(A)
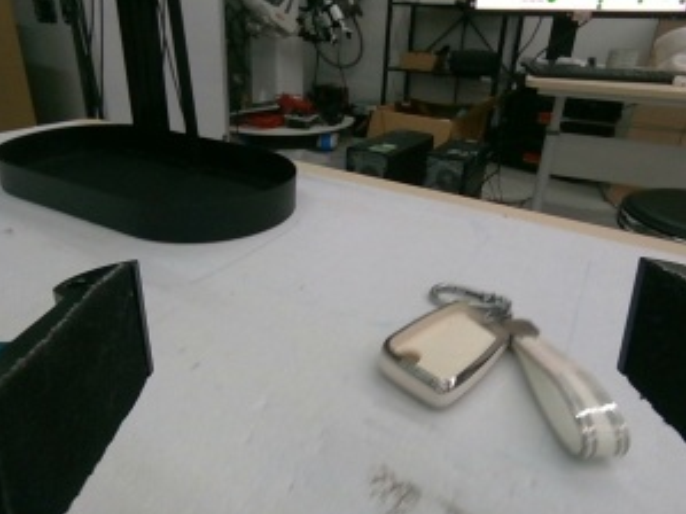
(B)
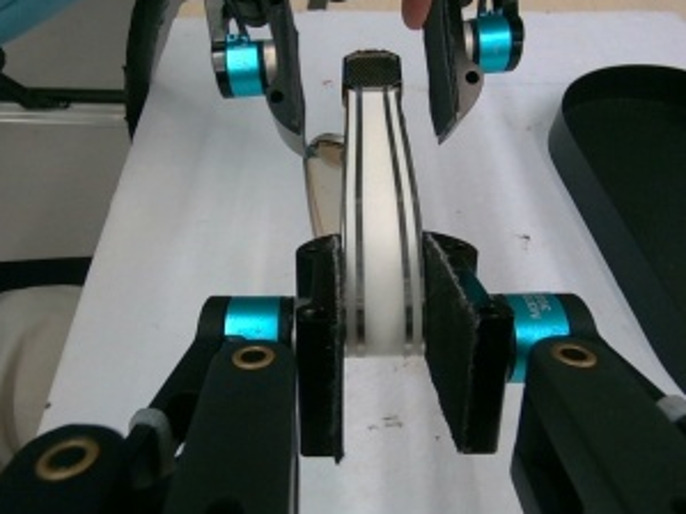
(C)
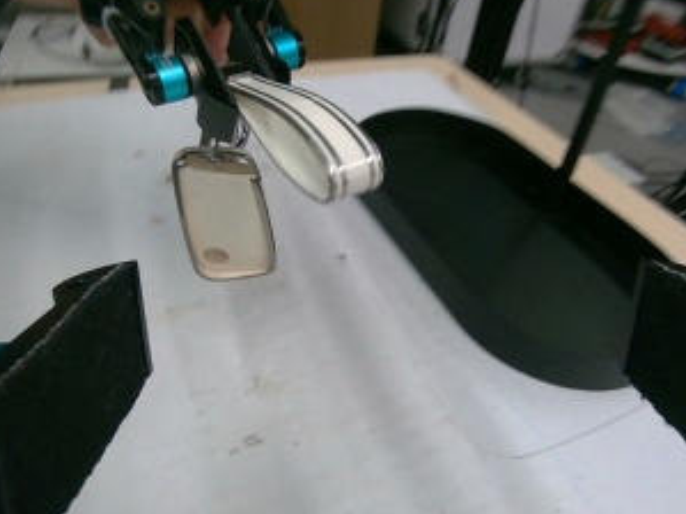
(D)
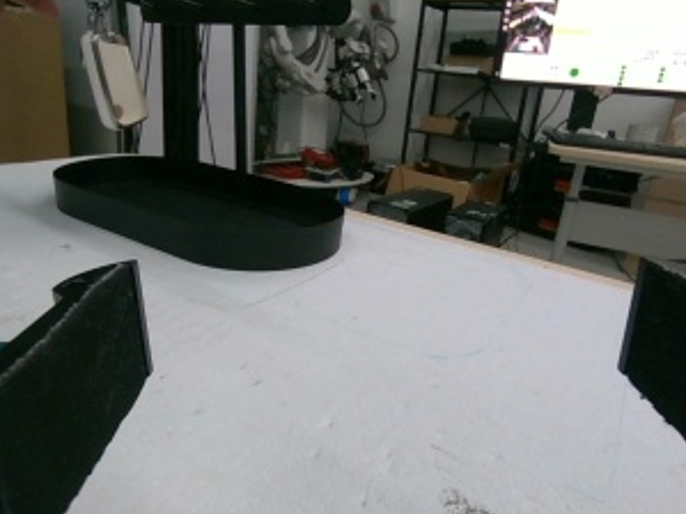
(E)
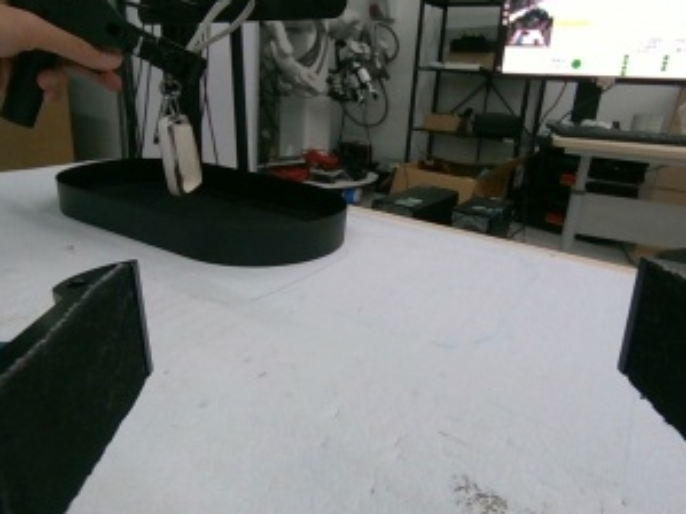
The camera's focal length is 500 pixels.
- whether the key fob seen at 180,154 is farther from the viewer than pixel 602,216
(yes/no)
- No.
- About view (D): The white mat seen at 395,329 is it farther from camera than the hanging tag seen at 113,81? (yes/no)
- No.
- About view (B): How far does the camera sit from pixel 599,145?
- It's about 36.6 cm away.
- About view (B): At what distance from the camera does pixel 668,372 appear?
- Roughly 25.1 cm from the viewpoint.
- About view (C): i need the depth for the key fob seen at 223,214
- Approximately 21.9 cm.
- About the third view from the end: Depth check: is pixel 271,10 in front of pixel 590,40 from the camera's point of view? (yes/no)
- Yes.
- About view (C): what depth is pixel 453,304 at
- 31.0 cm.
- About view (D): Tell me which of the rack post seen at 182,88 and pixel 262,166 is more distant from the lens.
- Pixel 262,166 is further away.
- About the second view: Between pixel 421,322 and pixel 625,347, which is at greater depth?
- It would be pixel 625,347.
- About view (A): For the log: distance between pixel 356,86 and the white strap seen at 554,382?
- ~350.6 cm
